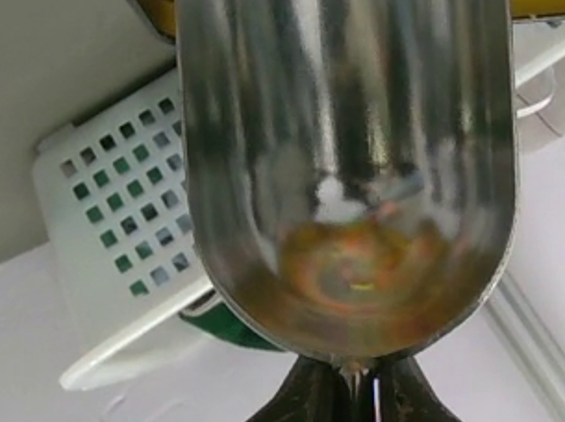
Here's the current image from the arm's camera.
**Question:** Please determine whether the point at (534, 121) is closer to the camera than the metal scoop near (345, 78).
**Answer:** No.

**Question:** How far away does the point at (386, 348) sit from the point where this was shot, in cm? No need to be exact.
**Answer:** 11 centimeters.

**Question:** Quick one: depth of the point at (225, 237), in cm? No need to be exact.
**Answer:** 12 centimeters.

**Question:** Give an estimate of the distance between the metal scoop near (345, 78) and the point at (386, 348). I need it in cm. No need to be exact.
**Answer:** 4 centimeters.

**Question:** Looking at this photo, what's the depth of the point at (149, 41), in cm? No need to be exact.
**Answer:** 33 centimeters.

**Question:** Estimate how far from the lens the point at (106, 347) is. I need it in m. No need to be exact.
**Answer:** 0.30 meters.

